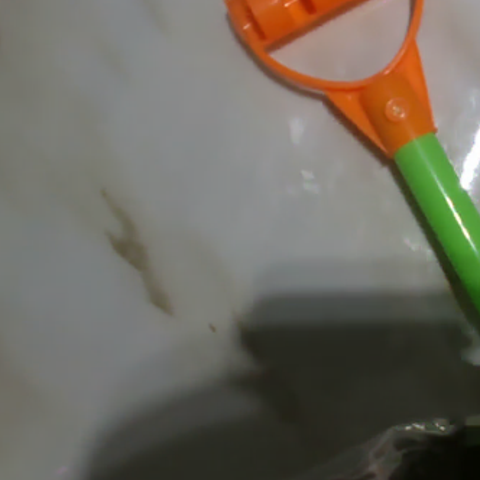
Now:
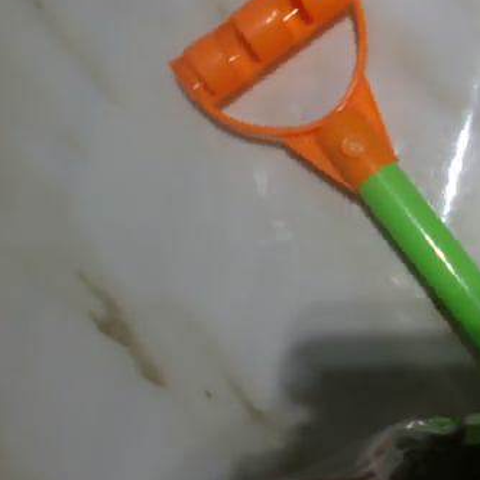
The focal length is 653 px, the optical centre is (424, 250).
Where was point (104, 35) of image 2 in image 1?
out of view
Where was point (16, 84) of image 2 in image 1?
out of view
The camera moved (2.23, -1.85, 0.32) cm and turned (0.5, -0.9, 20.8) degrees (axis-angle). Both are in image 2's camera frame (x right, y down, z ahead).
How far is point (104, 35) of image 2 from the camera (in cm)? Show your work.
Match in image 1: out of view, so can't triangulate
Depth by eye ~ 26.7 cm
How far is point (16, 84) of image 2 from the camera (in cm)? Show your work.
Match in image 1: out of view, so can't triangulate
Depth by eye ~ 26.5 cm
